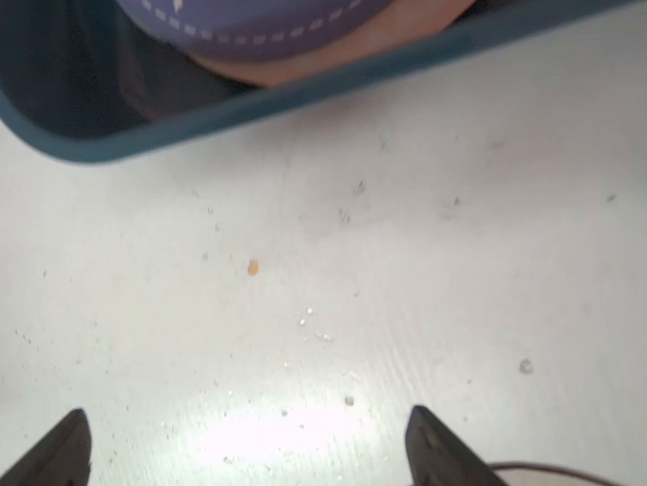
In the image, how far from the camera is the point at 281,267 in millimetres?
184

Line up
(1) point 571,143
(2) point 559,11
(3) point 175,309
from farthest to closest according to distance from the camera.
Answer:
1. (3) point 175,309
2. (1) point 571,143
3. (2) point 559,11

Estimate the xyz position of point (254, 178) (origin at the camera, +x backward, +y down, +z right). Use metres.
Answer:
(-0.180, -0.030, -0.036)

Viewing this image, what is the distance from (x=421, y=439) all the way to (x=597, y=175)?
0.438 ft

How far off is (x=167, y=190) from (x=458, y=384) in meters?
0.166

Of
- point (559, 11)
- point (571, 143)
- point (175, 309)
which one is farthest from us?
point (175, 309)

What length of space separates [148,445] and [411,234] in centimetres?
18.0

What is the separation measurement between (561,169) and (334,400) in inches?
5.43

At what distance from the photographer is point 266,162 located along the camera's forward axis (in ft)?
0.587

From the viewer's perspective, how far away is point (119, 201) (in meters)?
0.186

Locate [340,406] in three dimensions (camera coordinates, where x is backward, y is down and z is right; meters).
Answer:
(-0.190, 0.074, 0.006)

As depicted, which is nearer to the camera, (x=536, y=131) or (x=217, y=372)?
(x=536, y=131)

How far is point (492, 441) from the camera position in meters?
0.187

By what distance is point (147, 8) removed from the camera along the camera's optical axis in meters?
0.147

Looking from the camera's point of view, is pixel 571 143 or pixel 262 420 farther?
pixel 262 420

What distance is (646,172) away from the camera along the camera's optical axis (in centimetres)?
17.0

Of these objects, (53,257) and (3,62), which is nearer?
(3,62)

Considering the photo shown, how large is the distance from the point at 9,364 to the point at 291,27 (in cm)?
24.8

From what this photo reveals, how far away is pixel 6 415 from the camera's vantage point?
20.7 cm

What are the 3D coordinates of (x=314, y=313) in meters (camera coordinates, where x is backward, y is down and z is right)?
(-0.186, 0.032, -0.006)

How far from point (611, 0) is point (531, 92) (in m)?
0.075

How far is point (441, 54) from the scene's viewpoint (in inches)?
3.91

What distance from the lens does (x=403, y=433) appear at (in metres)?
0.190
